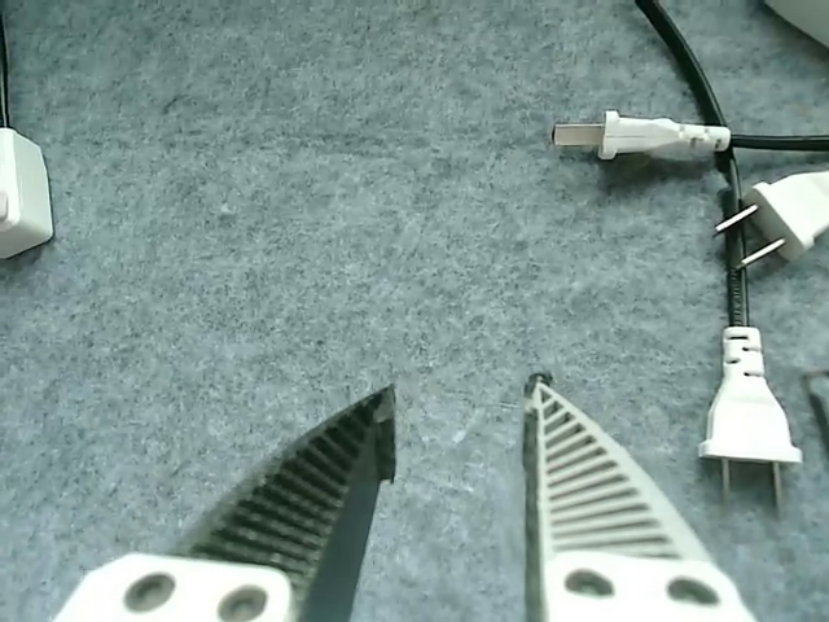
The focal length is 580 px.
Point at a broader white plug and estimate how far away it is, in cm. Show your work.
Pixel: (623, 135)
Edge pixels: (553, 134), (729, 134)
Size in the image = 729 − 553 = 176 px
Physical size ≈ 5.2 cm
Distance from the camera = focal length × physical size / size in the image = 580 × 5.2 / 176 = 17.1 cm
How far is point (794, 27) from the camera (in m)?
0.192
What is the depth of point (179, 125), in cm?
24.9
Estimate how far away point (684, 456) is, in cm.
17.2
